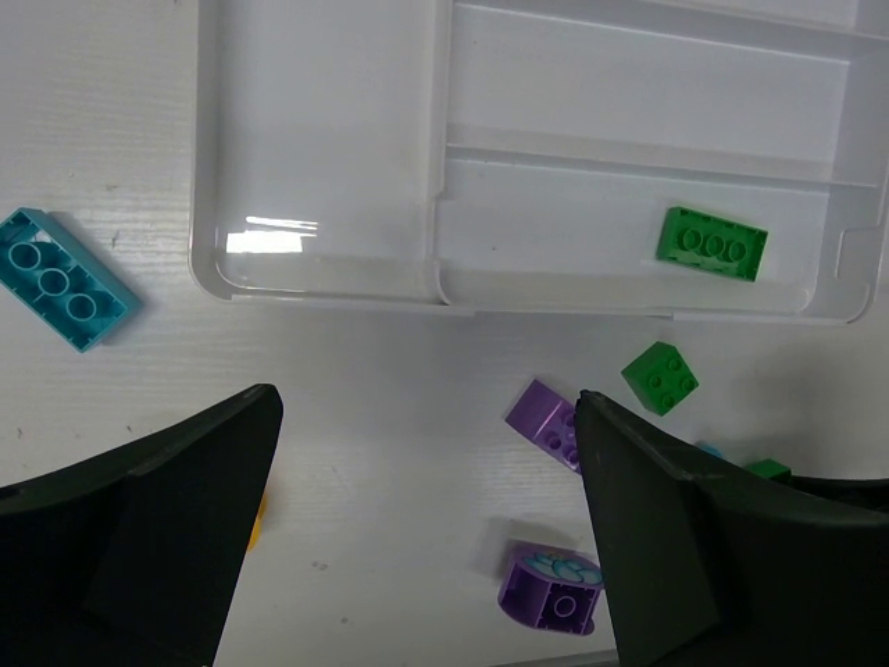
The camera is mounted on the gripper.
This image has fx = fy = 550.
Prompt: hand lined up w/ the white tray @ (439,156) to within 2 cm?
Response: no

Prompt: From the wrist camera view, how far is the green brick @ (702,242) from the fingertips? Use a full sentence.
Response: Distance from the claw tips to the green brick @ (702,242) is estimated at 24.3 cm.

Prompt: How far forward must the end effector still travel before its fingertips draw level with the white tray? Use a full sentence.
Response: In the gripper's forward direction, the gap from the tips to the white tray measures 17.9 cm.

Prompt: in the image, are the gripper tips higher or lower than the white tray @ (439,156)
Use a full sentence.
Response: The gripper tips are lower in the image.

